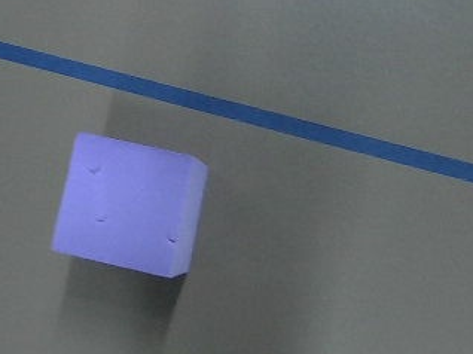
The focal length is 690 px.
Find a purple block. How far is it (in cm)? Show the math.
Position in the image: (130, 208)
Endpoints: (118, 264), (144, 145)
Span in pixels = √((144 − 118)² + (264 − 145)²) = 122 px
Real span ≈ 5.9 cm
Distance from the camera = focal length × real span ÷ span in pixels = 690 × 5.9 ÷ 122 = 33.4 cm
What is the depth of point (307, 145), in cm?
39.0
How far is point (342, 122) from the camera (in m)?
0.389
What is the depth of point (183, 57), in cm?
40.3
